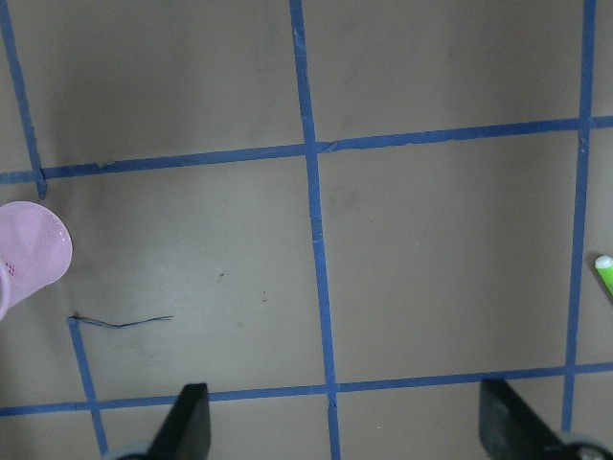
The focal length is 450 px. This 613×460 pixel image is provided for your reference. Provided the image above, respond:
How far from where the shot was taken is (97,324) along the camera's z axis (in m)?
0.44

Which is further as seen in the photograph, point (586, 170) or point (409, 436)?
point (409, 436)

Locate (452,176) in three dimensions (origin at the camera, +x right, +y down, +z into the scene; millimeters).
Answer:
(129, -48, 398)

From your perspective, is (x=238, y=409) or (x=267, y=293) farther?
(x=238, y=409)

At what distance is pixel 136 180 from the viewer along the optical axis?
40.2 centimetres

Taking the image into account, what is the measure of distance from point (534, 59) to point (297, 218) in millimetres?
243

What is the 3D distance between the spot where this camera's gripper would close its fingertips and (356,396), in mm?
318

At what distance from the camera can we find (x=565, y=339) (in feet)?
1.43

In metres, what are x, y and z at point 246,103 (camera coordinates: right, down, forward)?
(-0.053, -0.110, 0.384)

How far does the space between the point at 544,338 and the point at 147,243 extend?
0.40 metres

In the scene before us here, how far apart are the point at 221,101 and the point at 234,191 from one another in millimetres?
79

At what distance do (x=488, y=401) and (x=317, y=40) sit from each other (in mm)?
318

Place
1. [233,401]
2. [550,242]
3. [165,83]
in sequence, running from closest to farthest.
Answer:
[165,83], [550,242], [233,401]

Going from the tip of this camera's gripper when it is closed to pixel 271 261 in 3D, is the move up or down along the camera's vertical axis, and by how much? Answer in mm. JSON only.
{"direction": "up", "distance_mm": 28}

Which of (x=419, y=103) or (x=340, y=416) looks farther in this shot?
(x=340, y=416)

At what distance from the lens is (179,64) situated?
37.7 centimetres

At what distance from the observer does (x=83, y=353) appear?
44.6 cm

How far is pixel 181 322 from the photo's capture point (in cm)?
43.7

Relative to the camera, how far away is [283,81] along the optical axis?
0.38 metres

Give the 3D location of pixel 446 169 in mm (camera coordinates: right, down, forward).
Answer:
(123, -54, 396)

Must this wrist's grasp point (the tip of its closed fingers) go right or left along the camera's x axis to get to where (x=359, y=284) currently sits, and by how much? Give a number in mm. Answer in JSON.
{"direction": "right", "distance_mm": 37}

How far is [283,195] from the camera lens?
404mm

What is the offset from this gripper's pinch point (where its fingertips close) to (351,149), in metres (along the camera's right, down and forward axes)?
(0.026, -0.128, 0.233)

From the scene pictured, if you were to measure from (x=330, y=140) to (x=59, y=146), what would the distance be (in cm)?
24.1

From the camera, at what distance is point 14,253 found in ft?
1.12

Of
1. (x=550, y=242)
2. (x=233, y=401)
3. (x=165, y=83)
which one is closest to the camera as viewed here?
(x=165, y=83)

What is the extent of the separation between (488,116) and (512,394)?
0.31 m
